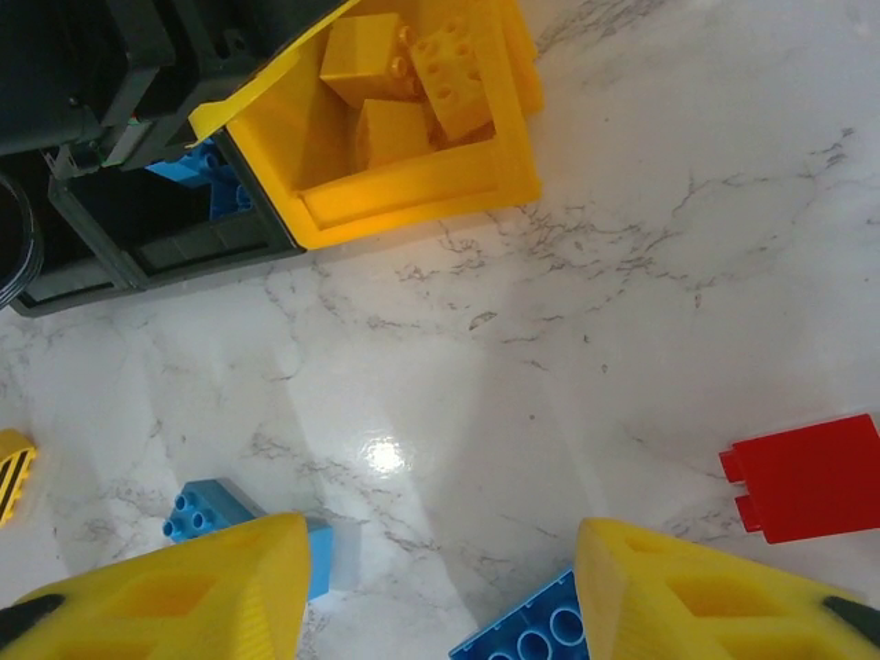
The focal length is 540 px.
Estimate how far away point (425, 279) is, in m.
0.27
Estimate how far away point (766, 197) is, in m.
0.21
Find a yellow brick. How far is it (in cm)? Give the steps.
Pixel: (367, 65)
Endpoints: (322, 66), (409, 55)
Size in the image = sqrt((409 - 322)^2 + (66 - 55)^2) = 88 px
Actual size: about 4.5 cm
Depth = focal length * actual size / size in the image = 540 * 4.5 / 88 = 27.6 cm
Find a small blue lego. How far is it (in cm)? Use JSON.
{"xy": [545, 629], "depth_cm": 19.9}
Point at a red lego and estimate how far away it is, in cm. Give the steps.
Pixel: (811, 480)
Endpoints: (796, 429), (817, 534)
Size in the image = sqrt((817 - 796)^2 + (534 - 429)^2) = 107 px
Actual size: about 3.2 cm
Depth = focal length * actual size / size in the image = 540 * 3.2 / 107 = 16.1 cm
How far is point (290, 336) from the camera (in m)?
0.30
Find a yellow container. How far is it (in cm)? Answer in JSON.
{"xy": [294, 131], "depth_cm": 25.7}
